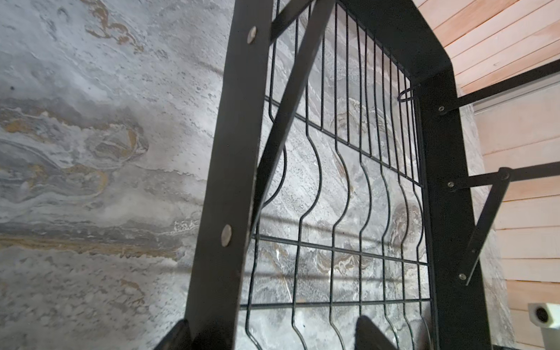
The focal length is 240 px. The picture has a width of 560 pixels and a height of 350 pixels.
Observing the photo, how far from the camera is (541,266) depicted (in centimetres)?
57.4

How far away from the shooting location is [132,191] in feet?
0.419

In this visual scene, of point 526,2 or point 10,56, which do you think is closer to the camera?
point 10,56

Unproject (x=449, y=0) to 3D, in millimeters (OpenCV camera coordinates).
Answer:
(287, -276, 438)

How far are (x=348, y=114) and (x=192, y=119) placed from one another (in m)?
0.179

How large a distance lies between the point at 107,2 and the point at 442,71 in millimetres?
366

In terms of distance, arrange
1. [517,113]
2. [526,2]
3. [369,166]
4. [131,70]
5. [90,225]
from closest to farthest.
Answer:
1. [90,225]
2. [131,70]
3. [369,166]
4. [526,2]
5. [517,113]

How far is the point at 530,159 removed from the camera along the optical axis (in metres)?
0.623

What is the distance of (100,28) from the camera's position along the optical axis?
5.41 inches

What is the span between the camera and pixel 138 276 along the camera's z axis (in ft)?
0.395

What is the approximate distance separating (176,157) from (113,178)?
3.5 centimetres

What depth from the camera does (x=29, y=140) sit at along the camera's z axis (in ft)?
0.352

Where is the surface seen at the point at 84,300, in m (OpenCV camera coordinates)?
(-0.092, 0.055, 0.105)

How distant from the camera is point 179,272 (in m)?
0.133

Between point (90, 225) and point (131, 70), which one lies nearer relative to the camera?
point (90, 225)

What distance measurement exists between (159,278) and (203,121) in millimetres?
95

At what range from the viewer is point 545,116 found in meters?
0.615

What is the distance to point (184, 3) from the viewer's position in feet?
0.575

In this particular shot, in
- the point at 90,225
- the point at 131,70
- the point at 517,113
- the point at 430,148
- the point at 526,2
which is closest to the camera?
the point at 90,225

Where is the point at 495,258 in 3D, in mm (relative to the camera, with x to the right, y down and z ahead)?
(496, 182, 551)

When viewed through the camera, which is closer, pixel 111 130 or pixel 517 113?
pixel 111 130

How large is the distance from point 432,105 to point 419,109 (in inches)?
0.57

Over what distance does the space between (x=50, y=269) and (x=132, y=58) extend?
113 millimetres
